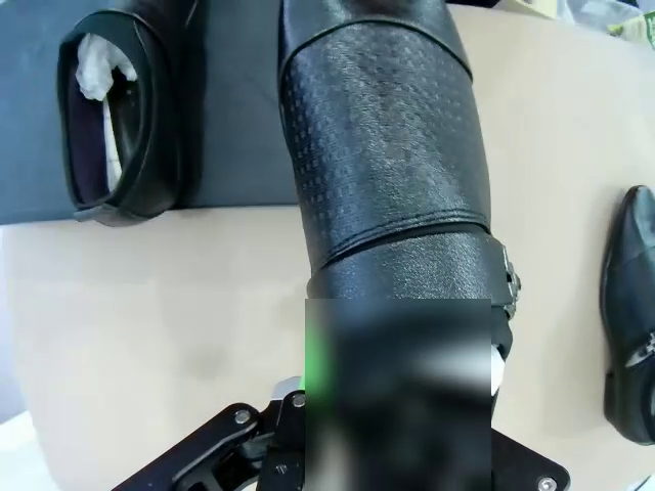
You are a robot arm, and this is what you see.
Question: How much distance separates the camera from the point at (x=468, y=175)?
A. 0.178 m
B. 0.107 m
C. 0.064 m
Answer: B

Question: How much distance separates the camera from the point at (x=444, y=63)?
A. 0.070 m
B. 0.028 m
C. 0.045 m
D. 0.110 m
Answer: D

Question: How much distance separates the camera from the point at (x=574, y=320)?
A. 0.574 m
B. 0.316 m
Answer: B

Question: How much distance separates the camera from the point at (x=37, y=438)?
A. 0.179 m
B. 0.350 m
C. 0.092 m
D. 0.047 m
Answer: B

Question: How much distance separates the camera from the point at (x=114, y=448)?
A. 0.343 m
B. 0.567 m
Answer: A

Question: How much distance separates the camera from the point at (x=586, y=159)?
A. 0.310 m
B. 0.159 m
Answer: A

